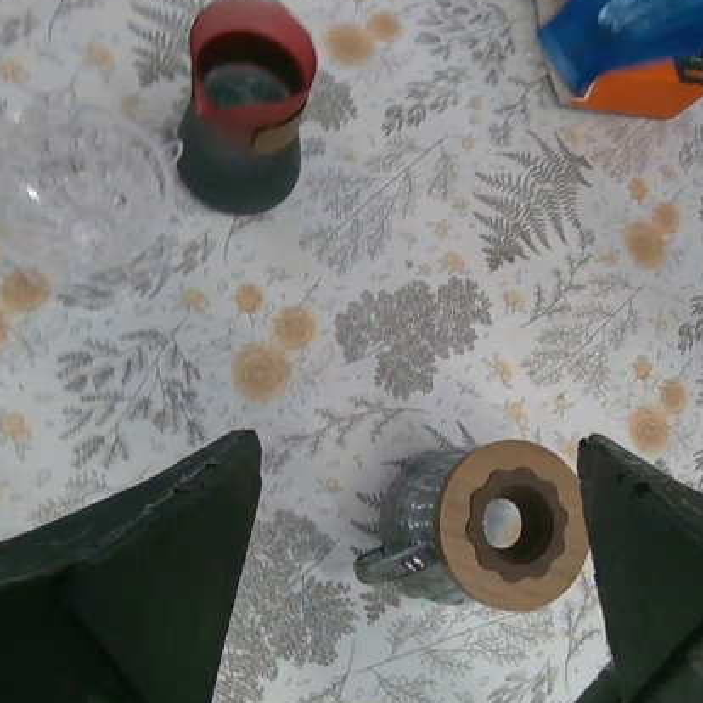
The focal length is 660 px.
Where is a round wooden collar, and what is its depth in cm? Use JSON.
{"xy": [525, 576], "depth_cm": 38.5}
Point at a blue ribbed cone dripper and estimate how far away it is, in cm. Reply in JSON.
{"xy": [642, 5], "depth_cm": 22.6}
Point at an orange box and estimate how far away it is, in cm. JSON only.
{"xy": [661, 90], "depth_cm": 58.9}
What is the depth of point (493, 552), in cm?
38.4
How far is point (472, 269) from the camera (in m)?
0.543
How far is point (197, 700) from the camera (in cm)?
11.0
